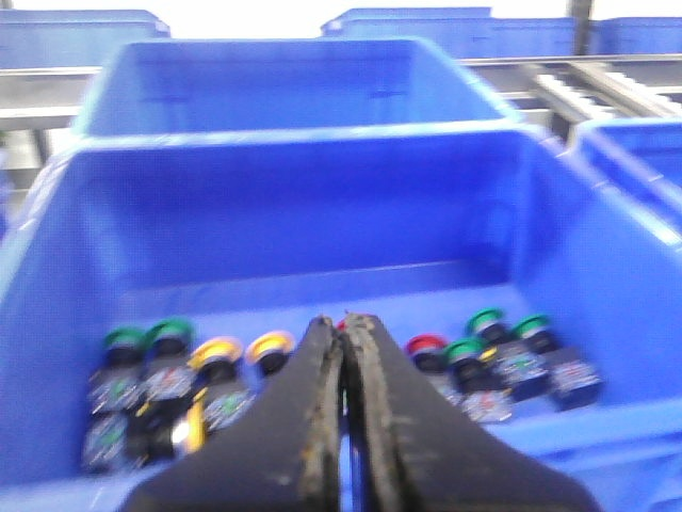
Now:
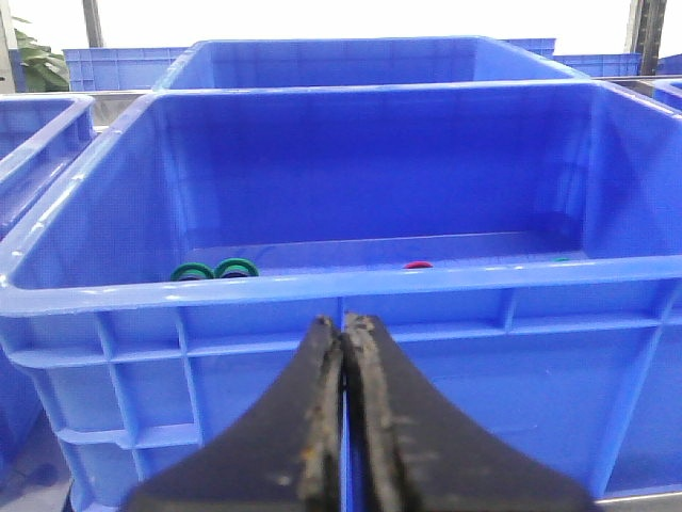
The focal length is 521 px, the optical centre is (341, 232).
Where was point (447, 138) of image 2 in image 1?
[383, 181]
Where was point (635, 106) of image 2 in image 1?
[560, 166]
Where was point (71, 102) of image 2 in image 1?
out of view
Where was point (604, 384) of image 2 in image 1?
out of view
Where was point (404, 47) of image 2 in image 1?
[341, 48]
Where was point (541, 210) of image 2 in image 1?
[473, 241]
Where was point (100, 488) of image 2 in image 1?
out of view
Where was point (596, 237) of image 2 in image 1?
[524, 274]
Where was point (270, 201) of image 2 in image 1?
[204, 244]
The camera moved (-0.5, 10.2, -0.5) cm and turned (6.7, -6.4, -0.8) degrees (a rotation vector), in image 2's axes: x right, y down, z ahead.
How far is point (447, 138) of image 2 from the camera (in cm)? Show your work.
In image 1: (383, 181)
Lens distortion: small
Without the rotation = (383, 181) rotated by (-6.7, 6.4, 0.8) degrees = (442, 243)
Shift in y = 243 - 138 = 105 px
Pixels from centre = 243 - 232 = 11 px
Depth = (focal length × move down - pixels from centre × move ahead) / shift = (521 × 10.2 - 11 × (-0.5)) / 105 = (5314.2 - (-5.5)) / 105 = 5319.7 / 105 = 50.7 cm
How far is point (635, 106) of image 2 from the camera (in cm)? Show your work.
In image 1: (560, 166)
Lens distortion: small
Without the rotation = (560, 166) rotated by (-6.7, 6.4, 0.8) degrees = (631, 229)
Shift in y = 229 - 106 = 123 px
Pixels from centre = 229 - 232 = -3 px
Depth = (focal length × move down - pixels from centre × move ahead) / shift = (521 × 10.2 - (-3) × (-0.5)) / 123 = (5314.2 - 1.5) / 123 = 5312.7 / 123 = 43.2 cm
